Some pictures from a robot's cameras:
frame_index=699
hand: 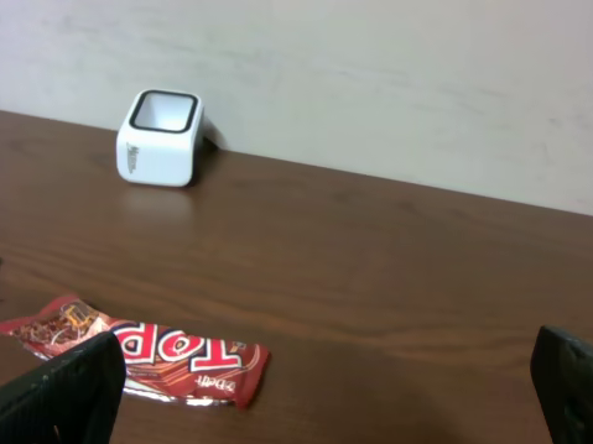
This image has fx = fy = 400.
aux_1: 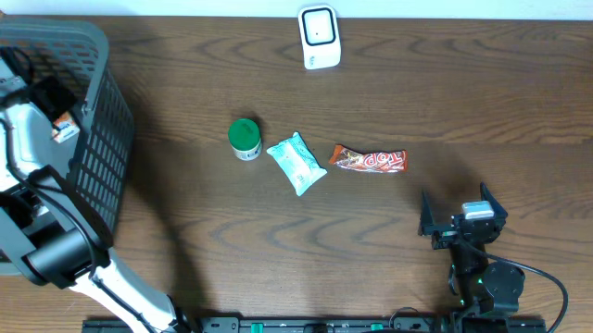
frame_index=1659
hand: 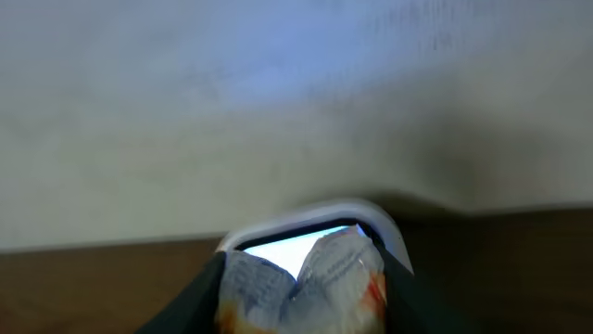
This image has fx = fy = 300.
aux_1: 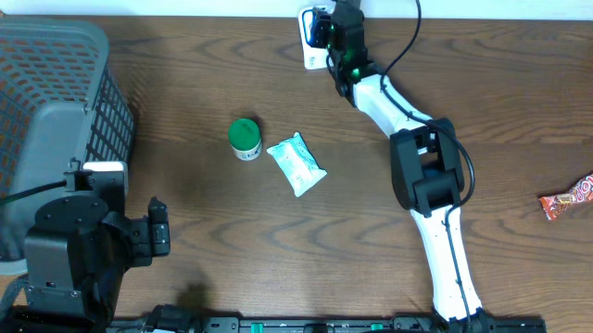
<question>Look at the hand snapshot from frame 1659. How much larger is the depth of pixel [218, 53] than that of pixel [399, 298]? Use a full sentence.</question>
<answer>From the viewpoint, pixel [218, 53] is farther than pixel [399, 298] by approximately 6.7 cm.</answer>
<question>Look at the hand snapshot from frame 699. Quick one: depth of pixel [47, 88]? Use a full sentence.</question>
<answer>Pixel [47, 88] is at a depth of 61.2 cm.</answer>
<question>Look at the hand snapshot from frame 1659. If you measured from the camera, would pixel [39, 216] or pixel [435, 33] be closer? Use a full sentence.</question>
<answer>Of pixel [39, 216] and pixel [435, 33], the shallower in depth is pixel [435, 33].</answer>
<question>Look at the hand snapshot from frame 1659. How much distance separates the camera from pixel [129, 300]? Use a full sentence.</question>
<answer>As far as I can tell, pixel [129, 300] is 24.6 cm from the camera.</answer>
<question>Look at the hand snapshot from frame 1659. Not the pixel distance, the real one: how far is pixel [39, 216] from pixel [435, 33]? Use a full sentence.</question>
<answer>The real-world distance between pixel [39, 216] and pixel [435, 33] is approximately 35.3 cm.</answer>
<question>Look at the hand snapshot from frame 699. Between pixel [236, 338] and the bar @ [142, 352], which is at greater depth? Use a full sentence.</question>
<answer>Of pixel [236, 338] and the bar @ [142, 352], the one farther from the camera is pixel [236, 338].</answer>
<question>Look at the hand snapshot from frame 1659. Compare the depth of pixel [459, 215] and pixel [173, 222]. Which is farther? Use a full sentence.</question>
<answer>Out of pixel [459, 215] and pixel [173, 222], the one further from the camera is pixel [173, 222].</answer>
